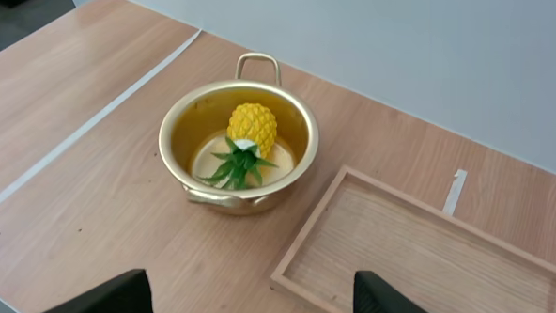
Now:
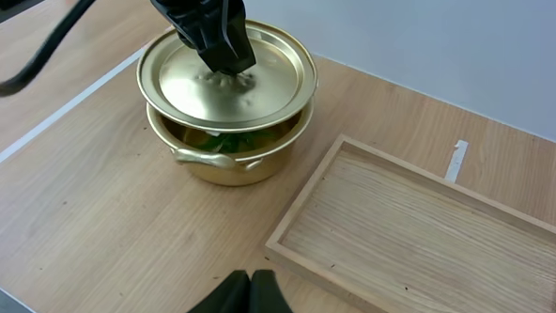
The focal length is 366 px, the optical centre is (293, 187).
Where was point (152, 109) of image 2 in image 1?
[165, 146]
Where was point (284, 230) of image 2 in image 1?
[288, 263]
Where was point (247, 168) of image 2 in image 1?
[254, 204]
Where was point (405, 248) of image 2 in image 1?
[403, 280]
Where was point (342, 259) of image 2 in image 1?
[343, 291]
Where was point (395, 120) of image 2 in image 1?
[397, 148]
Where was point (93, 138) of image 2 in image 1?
[106, 164]
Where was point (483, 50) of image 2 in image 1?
[483, 85]
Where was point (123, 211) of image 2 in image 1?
[135, 239]
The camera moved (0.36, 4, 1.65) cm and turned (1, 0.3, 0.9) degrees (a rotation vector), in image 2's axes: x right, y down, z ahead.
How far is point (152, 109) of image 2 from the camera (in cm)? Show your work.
In image 1: (165, 146)
Lens distortion: small
Without the rotation = (165, 146) rotated by (-1, -0.3, -0.9) degrees = (162, 154)
Disparity in y = 154 - 109 = 45 px
Pixels from centre = 154 - 187 = -33 px
Depth = (focal length * move down - pixels from centre * move ahead) / disparity = (366 * 4 - (-33) * 1.65) / 45 = (1464 - (-54.45)) / 45 = 1518.45 / 45 = 33.7 cm
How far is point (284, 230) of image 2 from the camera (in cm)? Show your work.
In image 1: (288, 263)
Lens distortion: small
Without the rotation = (288, 263) rotated by (-1, -0.3, -0.9) degrees = (287, 270)
Disparity in y = 270 - 230 = 40 px
Pixels from centre = 270 - 187 = 83 px
Depth = (focal length * move down - pixels from centre * move ahead) / disparity = (366 * 4 - 83 * 1.65) / 40 = (1464 - 136.95) / 40 = 1327.05 / 40 = 33.2 cm
